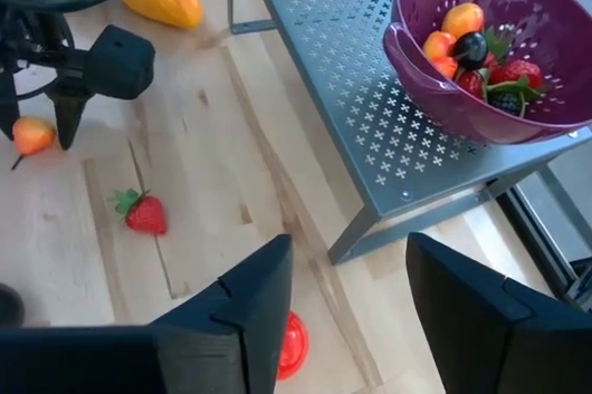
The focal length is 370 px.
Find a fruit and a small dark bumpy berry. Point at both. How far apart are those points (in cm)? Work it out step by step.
Fruit: at (462, 21), depth: about 25.8 cm
Small dark bumpy berry: at (505, 99), depth: about 24.8 cm
Gap in the image plane: about 6.3 cm
Depth gap = 25.8 - 24.8 = 1.0 cm
Straight-line distance = sqrt(gap in the image plane^2 + depth gap^2) = sqrt(6.3^2 + 1.0^2) = 6.4 cm
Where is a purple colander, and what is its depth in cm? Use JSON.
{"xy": [560, 37], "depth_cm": 26.0}
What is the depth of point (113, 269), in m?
0.31
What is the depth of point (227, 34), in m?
0.44
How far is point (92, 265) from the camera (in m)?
0.30
